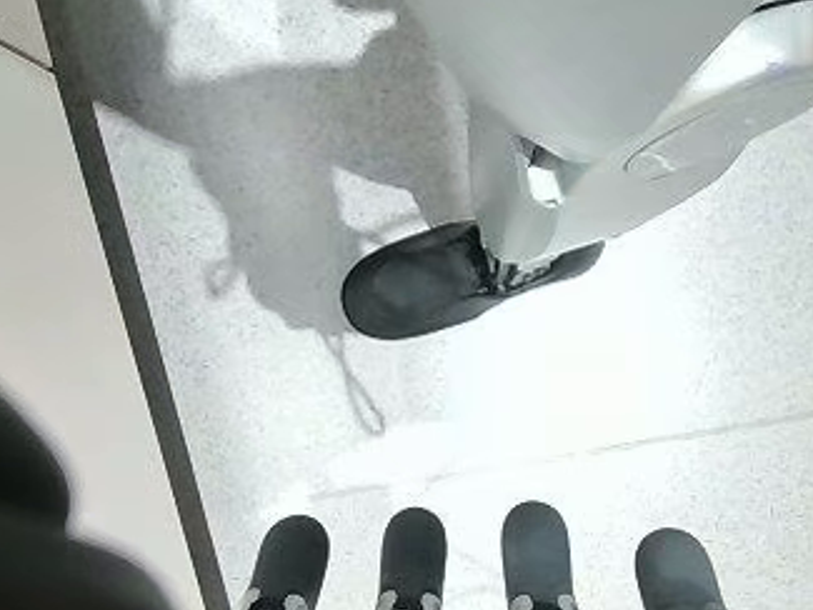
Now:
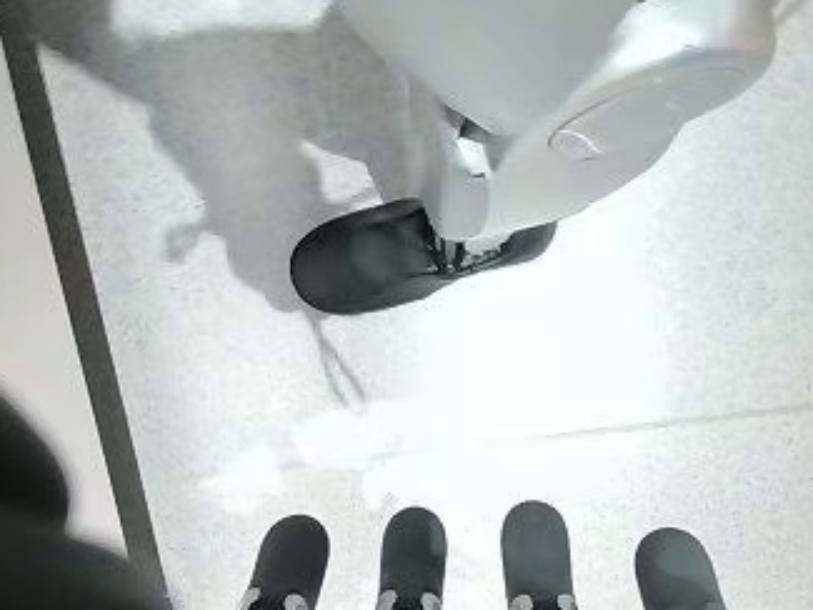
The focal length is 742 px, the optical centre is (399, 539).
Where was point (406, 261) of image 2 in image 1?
[457, 283]
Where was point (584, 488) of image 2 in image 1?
[645, 498]
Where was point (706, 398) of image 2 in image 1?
[766, 401]
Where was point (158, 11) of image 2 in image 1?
[205, 57]
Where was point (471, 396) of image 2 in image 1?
[526, 412]
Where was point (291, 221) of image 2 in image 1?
[339, 251]
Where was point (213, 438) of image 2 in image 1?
[272, 468]
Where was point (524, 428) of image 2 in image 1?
[580, 442]
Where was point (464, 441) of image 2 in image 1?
[520, 457]
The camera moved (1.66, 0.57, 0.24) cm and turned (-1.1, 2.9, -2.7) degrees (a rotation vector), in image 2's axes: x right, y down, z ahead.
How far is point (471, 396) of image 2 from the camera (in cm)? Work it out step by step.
Same point in image 1: (526, 412)
Lens distortion: small
Corrected for the turn = (526, 412) rotated by (1.1, -2.9, 2.7) degrees = (494, 404)
Disparity in x = 494 − 471 = 23 px
Pixels from centre = 494 − 399 = 95 px
Depth = (focal length × move right − pixels from centre × move ahead) ÷ disparity = (742 × 1.66 − 95 × 0.24) ÷ 23 = (1231.72 − 22.8) ÷ 23 = 1208.92 ÷ 23 = 52.6 cm
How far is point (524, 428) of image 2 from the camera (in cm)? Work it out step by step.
Same point in image 1: (580, 442)
Lens distortion: small
Corrected for the turn = (580, 442) rotated by (1.1, -2.9, 2.7) degrees = (546, 436)
Disparity in x = 546 − 524 = 22 px
Pixels from centre = 546 − 399 = 147 px
Depth = (focal length × move right − pixels from centre × move ahead) ÷ disparity = (742 × 1.66 − 147 × 0.24) ÷ 22 = (1231.72 − 35.28) ÷ 22 = 1196.44 ÷ 22 = 54.4 cm
